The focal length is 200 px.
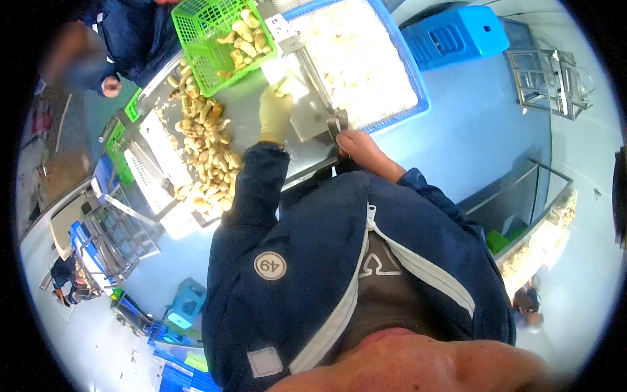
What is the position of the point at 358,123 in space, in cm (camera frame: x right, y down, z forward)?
(13.0, -28.6, 73.6)

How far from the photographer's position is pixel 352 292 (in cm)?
14.3

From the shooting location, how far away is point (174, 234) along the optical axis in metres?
0.920

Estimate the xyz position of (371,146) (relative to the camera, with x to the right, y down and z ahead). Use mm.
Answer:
(97, -107, 408)

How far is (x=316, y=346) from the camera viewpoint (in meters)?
0.117

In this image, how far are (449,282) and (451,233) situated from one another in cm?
10.6

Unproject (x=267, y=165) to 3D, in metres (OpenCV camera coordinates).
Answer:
(-0.110, -0.060, 0.372)

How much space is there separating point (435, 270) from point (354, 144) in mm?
324

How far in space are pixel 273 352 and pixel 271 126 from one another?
0.393 meters

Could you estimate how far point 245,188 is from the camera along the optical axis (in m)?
0.351

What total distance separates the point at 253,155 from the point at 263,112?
4.63 inches

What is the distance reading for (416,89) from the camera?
67.4 cm

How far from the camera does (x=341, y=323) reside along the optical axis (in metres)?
0.127

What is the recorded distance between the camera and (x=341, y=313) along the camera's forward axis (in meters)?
0.130

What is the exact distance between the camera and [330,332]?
0.123 metres

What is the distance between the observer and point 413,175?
0.371m
